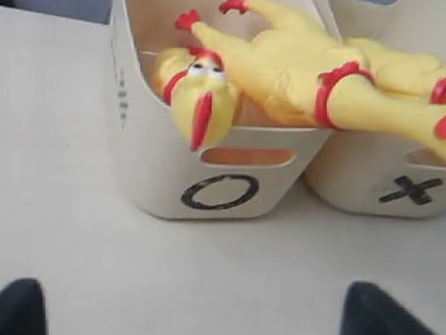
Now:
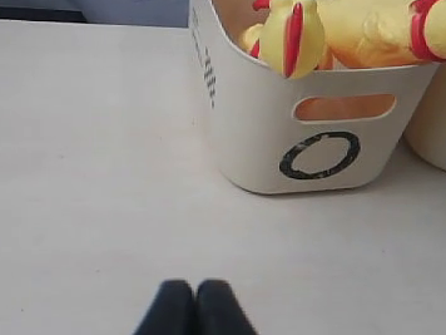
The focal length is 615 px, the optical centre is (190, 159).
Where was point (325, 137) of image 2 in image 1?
[227, 178]
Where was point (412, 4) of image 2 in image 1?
[320, 76]
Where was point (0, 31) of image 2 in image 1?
out of view
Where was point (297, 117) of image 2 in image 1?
[202, 160]
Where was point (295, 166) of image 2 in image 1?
[196, 198]
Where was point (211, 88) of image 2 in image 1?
[123, 110]
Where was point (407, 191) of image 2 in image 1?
[297, 226]
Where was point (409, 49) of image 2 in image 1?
[312, 116]
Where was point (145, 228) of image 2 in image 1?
[42, 248]
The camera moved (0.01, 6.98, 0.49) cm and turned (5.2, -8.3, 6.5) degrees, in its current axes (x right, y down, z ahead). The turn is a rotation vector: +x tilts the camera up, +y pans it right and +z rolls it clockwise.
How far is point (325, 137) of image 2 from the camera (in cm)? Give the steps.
Match in image 1: (227, 178)
Lens distortion: small
Without the rotation = (227, 178) rotated by (-5.2, 8.3, -6.5) degrees = (323, 226)
Parallax in y = 226 - 137 = 89 px
Pixels from centre = 226 - 159 = 67 px
Depth = (focal length * move down - pixels from centre * move ahead) / parallax = (615 * 6.98 - 67 * 0.49) / 89 = (4292.7 - 32.83) / 89 = 4259.87 / 89 = 47.9 cm
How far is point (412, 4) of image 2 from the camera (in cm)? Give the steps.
Match in image 1: (320, 76)
Lens distortion: small
Without the rotation = (320, 76) rotated by (-5.2, 8.3, -6.5) degrees = (407, 110)
Parallax in y = 110 - 4 = 106 px
Pixels from centre = 110 - 159 = -49 px
Depth = (focal length * move down - pixels from centre * move ahead) / parallax = (615 * 6.98 - (-49) * 0.49) / 106 = (4292.7 - (-24.01)) / 106 = 4316.71 / 106 = 40.7 cm
